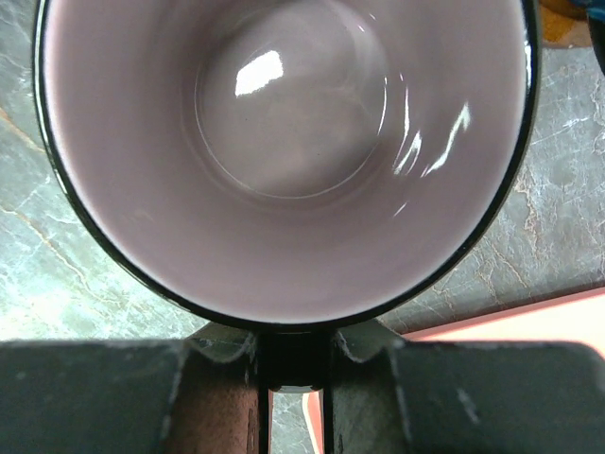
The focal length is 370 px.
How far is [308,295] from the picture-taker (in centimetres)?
8.5

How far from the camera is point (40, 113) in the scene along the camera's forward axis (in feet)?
0.213

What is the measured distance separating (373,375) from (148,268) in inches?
2.26

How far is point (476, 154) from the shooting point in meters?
0.085

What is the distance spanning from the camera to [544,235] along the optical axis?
0.200m

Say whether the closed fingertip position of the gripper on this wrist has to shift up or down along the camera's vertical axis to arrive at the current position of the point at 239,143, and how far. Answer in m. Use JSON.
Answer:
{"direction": "up", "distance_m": 0.050}

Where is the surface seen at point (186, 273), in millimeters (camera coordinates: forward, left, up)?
(82, 25, -10)

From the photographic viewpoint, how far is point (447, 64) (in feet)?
0.315

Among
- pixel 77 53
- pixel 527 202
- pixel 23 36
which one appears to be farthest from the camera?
pixel 527 202

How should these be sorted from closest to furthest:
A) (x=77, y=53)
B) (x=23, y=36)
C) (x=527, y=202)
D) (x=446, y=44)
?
1. (x=77, y=53)
2. (x=446, y=44)
3. (x=23, y=36)
4. (x=527, y=202)

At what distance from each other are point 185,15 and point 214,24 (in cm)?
1.9

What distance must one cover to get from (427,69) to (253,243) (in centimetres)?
7.2

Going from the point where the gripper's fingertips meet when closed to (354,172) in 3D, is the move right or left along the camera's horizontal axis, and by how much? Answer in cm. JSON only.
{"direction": "right", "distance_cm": 2.3}

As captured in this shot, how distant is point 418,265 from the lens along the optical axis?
0.082 metres

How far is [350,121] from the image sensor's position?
5.57 inches

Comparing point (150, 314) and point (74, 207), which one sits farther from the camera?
point (150, 314)

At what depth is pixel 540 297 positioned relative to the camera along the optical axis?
0.216 meters

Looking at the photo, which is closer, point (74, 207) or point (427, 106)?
point (74, 207)

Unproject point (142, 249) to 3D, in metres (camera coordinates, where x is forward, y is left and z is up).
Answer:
(0.077, 0.033, -0.004)

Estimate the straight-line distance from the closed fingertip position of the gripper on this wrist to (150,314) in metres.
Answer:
0.093

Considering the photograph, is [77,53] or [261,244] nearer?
[77,53]

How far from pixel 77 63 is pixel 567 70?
195mm

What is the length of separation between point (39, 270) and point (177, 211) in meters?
0.128

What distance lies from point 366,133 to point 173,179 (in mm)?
76

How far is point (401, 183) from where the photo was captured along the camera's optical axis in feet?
0.374

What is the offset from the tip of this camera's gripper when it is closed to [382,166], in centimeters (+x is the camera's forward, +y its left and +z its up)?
(-1.4, -3.2, 4.0)

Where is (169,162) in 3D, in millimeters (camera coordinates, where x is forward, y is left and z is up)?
(107, 38, 19)
